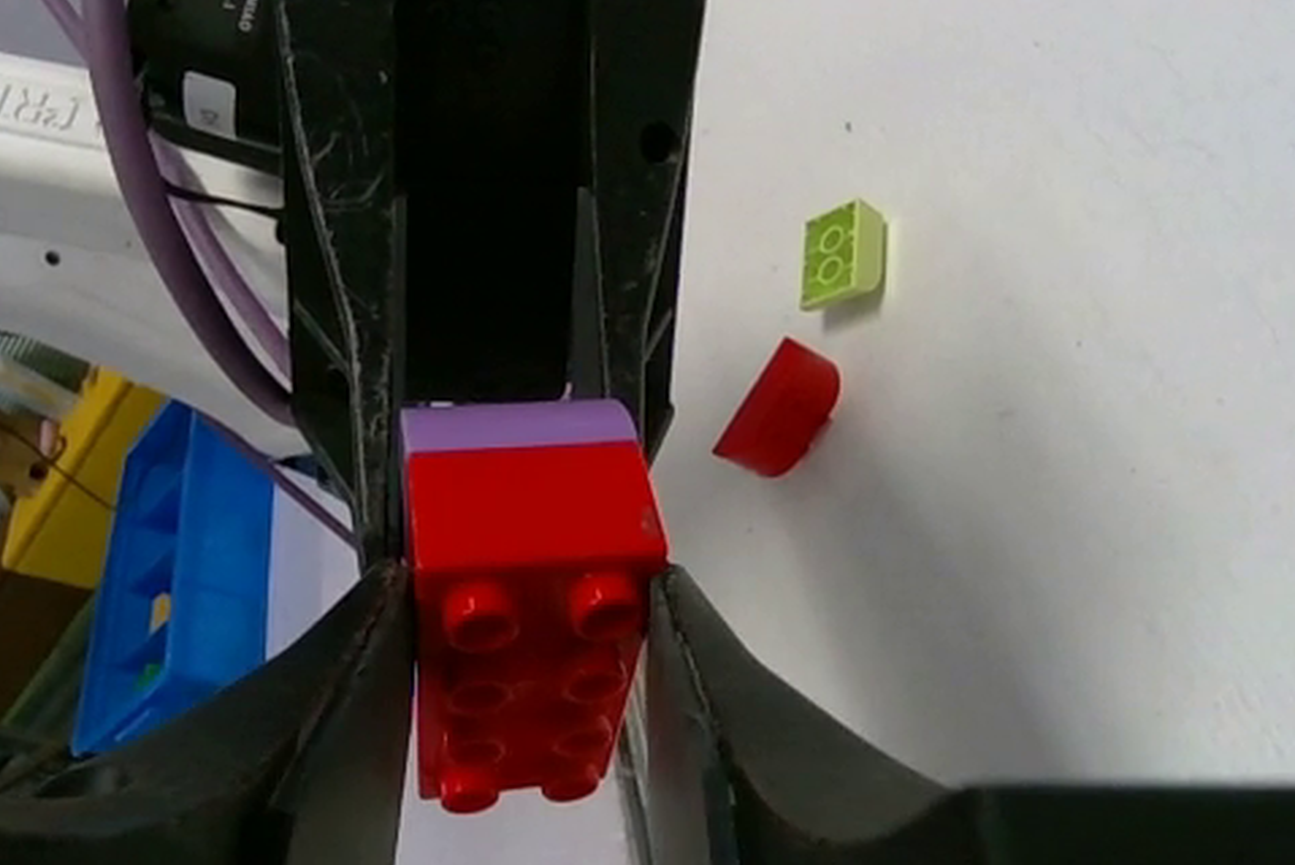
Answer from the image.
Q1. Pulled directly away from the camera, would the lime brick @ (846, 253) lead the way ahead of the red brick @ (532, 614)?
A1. Yes

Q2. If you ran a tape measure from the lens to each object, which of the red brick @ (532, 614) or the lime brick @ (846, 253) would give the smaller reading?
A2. The red brick

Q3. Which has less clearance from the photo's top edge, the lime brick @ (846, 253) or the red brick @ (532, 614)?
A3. The lime brick

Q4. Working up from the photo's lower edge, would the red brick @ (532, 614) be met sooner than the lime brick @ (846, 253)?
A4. Yes

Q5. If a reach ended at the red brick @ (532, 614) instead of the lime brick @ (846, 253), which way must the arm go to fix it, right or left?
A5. Right

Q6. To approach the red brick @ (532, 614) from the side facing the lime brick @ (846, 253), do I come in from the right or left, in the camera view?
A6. Right

